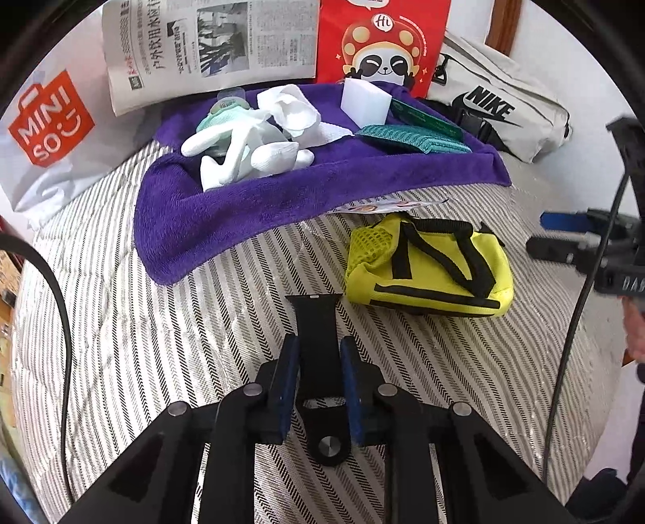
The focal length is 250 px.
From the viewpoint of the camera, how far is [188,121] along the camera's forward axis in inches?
7.97

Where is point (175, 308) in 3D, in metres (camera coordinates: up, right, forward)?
(-0.017, -0.086, 0.130)

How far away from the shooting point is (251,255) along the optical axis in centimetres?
15.4

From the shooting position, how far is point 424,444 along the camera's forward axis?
0.05 m

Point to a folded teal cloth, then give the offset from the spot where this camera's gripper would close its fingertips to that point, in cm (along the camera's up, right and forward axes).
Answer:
(407, 135), offset (16.2, 7.8, 5.1)

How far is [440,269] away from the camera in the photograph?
0.13 metres

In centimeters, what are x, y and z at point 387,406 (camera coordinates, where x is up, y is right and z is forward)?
(-4.1, 2.2, 7.0)

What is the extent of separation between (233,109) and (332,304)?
0.19m

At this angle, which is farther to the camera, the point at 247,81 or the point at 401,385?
the point at 247,81

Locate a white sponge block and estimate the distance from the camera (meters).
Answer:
(364, 106), 0.224 meters

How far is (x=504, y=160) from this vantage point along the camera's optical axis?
304 mm

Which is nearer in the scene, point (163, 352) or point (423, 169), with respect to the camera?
point (163, 352)

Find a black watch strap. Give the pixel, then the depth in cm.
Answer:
[317,318], 13.2 cm

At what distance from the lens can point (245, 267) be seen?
14.9cm

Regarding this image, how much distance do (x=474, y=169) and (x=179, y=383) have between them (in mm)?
317

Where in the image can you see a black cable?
(60,302)

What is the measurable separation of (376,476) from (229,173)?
0.18 metres

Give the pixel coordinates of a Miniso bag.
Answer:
(48, 121)

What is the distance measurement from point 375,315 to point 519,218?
0.770 feet

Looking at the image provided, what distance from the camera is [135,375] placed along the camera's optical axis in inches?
4.17

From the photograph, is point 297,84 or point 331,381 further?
point 297,84

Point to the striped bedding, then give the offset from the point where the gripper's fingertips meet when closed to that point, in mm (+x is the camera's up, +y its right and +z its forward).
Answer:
(161, 342), offset (-2, -90, -11)

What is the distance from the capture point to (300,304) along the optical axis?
0.445 ft
